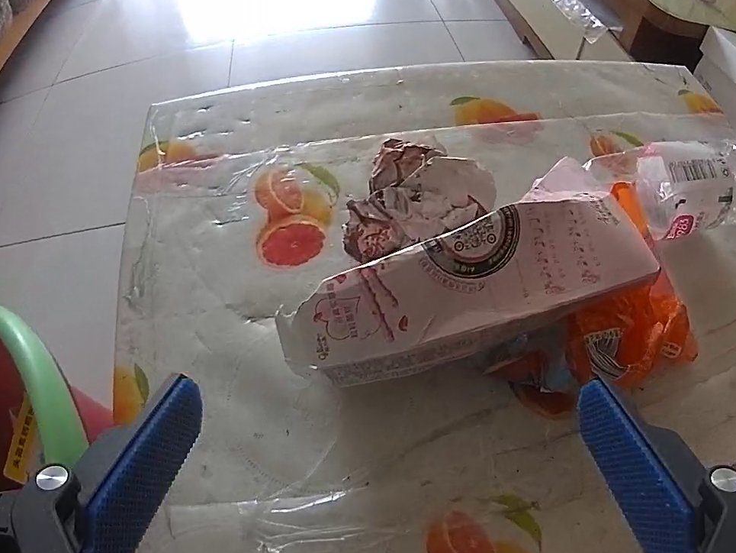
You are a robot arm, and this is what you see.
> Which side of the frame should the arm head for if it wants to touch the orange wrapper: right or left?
right
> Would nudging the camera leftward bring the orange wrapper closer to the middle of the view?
no
